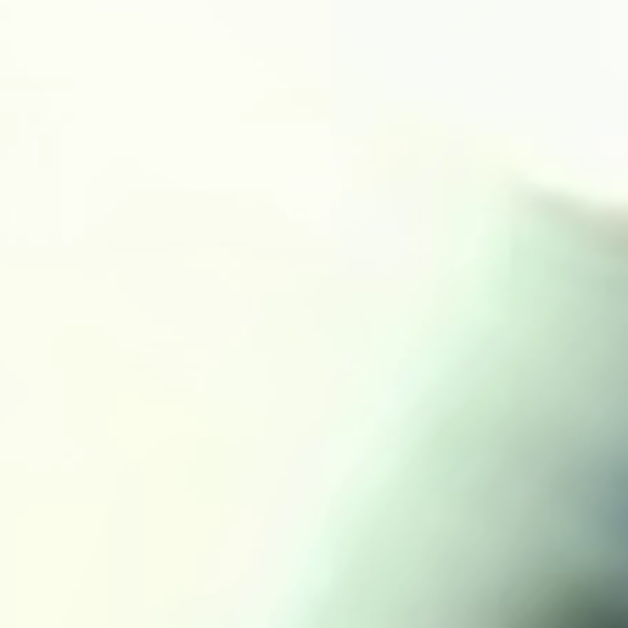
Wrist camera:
How far back from the lens is the spot at column 2, row 456? A rough figure will do.
0.58 meters
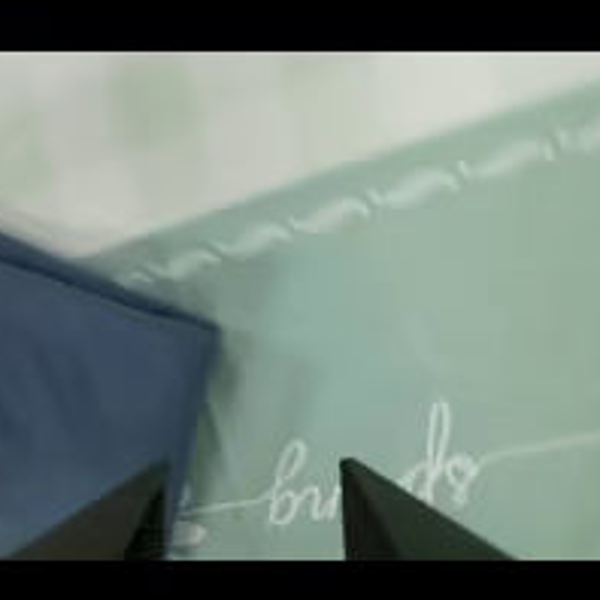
How far back from the lens is the spot at column 325, row 192? A rough figure will do.
0.31 meters
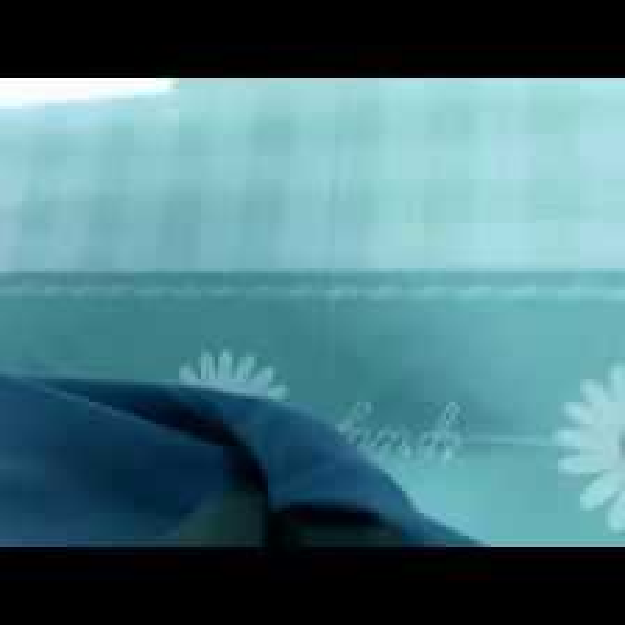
How far back from the lens is the spot at column 528, row 361? A rough figure will do.
0.47 meters
